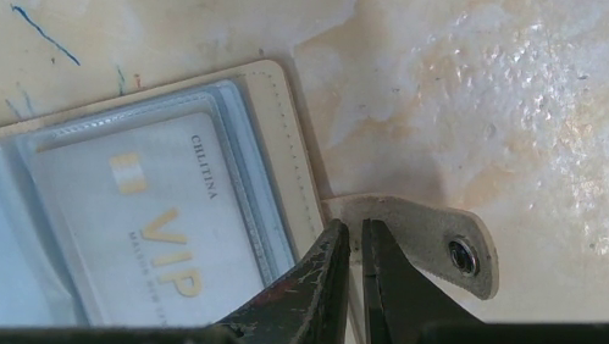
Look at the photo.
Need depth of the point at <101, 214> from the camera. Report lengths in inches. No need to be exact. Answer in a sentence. The point at <101, 214> sits 6 inches from the camera.
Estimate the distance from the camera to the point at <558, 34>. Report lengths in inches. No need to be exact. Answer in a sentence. The depth of the point at <558, 34> is 5 inches.
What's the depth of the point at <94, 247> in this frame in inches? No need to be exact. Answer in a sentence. The point at <94, 247> sits 6 inches from the camera.
